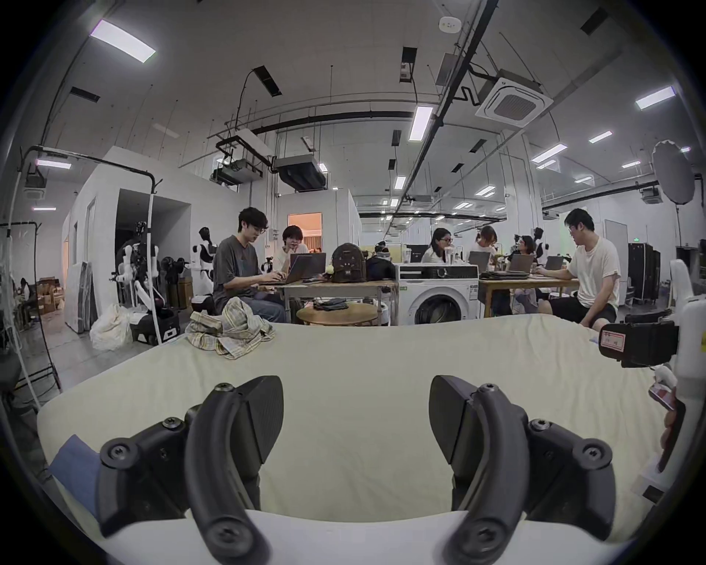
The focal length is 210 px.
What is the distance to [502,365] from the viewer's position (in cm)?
48.7

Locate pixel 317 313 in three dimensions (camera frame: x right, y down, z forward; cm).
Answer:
(-31.9, 26.7, 182.5)

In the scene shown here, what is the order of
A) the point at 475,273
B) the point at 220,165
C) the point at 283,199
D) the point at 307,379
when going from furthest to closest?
the point at 283,199 > the point at 220,165 > the point at 475,273 > the point at 307,379

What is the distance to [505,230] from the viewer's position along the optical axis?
548.8cm

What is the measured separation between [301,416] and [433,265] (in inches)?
47.90

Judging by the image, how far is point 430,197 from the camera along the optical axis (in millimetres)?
7321

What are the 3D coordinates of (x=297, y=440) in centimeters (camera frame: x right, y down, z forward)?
(-9.8, 27.8, 29.3)

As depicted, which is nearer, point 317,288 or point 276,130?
point 317,288

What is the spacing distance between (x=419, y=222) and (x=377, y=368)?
7645mm

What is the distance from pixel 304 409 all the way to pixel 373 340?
45.6 cm

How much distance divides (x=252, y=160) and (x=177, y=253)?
3278 mm

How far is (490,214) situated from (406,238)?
3.444 m

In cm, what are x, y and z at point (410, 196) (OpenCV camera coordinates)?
(218.5, -332.1, 742.8)

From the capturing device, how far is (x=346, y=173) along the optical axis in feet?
21.741

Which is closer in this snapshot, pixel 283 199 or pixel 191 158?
pixel 191 158

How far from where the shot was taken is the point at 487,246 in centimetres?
203.2

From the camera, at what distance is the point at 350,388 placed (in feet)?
1.544

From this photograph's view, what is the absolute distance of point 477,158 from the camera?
5.922 meters

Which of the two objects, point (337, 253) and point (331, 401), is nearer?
point (331, 401)

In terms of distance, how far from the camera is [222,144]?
3.402 m

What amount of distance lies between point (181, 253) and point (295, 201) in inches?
141.92

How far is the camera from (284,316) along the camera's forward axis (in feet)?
4.864

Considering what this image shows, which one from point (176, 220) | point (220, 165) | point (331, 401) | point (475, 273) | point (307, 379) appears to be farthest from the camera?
point (220, 165)
